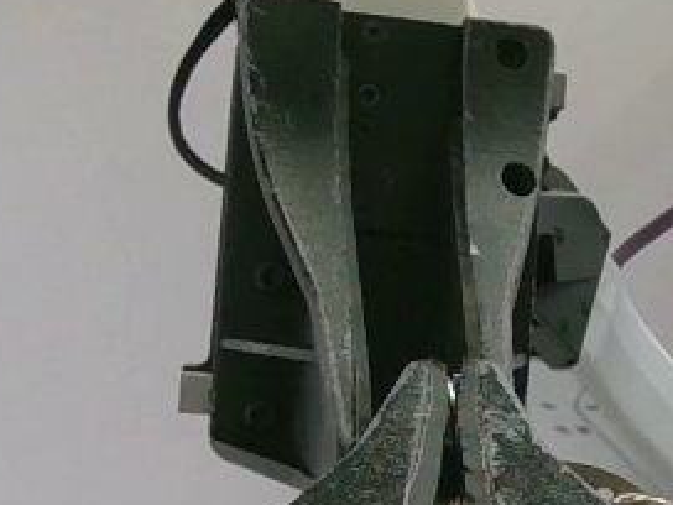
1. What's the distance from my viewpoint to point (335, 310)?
20.1 centimeters
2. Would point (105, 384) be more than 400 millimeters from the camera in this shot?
yes
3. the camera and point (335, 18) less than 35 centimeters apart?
yes
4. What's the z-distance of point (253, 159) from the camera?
24.9 centimeters
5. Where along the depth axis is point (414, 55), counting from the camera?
25.8 centimeters
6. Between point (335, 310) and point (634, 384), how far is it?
32.3 centimeters
